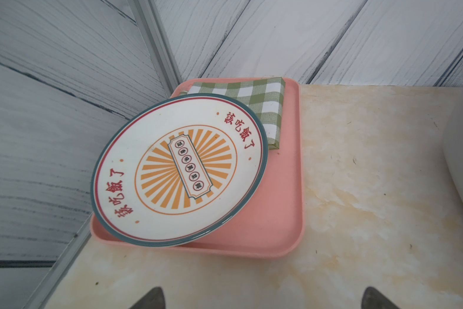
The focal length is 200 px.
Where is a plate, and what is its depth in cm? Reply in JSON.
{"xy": [180, 168], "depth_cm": 23.8}
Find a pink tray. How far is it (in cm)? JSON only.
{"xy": [262, 233], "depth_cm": 19.5}
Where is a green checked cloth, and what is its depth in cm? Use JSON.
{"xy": [260, 93], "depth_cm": 31.6}
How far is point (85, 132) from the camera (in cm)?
27.2
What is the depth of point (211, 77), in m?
0.372
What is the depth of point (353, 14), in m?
0.302
